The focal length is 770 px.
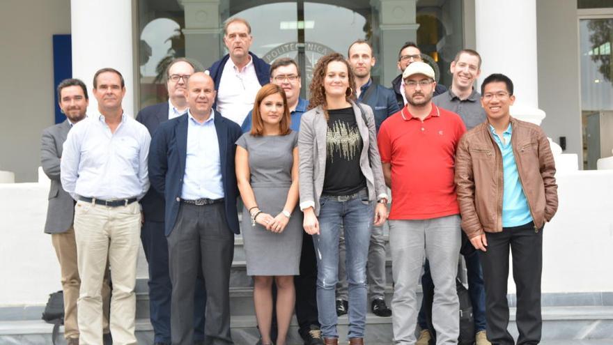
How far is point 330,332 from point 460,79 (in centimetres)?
194

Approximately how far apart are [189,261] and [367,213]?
1218 millimetres

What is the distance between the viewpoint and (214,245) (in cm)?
510

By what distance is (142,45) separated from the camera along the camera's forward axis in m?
10.5

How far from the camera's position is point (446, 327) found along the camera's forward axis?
486cm

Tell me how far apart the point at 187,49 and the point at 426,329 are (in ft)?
20.3

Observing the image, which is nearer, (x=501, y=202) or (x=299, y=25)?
(x=501, y=202)

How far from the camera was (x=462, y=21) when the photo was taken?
10.4 meters

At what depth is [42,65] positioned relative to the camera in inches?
408

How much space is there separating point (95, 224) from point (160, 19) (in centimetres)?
592

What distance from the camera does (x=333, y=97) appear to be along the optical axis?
4977mm

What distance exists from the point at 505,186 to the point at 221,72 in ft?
7.73

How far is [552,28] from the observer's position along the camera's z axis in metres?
10.3

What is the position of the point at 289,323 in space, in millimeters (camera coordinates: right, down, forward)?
(-115, 1016, 5172)

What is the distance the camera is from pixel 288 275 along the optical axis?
16.6 ft

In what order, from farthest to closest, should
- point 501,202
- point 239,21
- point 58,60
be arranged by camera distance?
point 58,60 > point 239,21 > point 501,202

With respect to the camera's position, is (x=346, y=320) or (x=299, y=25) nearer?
(x=346, y=320)

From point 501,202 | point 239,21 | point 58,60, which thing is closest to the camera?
point 501,202

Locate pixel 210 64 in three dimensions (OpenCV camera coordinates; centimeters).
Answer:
(-128, -144, 1023)

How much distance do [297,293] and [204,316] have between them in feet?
2.21

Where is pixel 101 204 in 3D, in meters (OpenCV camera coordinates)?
(-1.35, 0.21, 5.06)

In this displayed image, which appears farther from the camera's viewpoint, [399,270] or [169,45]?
[169,45]

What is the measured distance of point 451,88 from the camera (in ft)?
18.0
